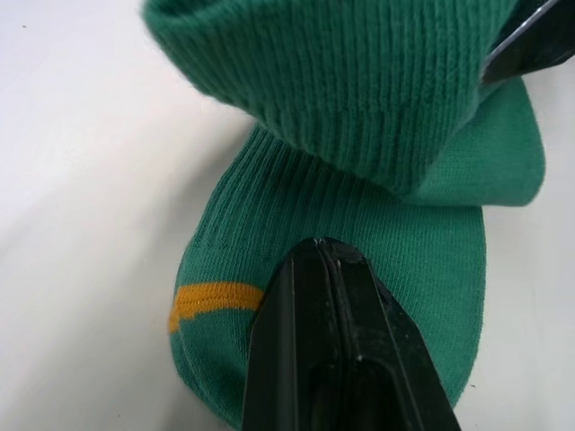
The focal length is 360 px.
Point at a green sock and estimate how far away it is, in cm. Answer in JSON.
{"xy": [378, 150], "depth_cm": 6.7}
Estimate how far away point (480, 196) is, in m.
0.101
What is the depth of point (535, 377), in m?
0.114
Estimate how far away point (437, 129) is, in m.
0.064
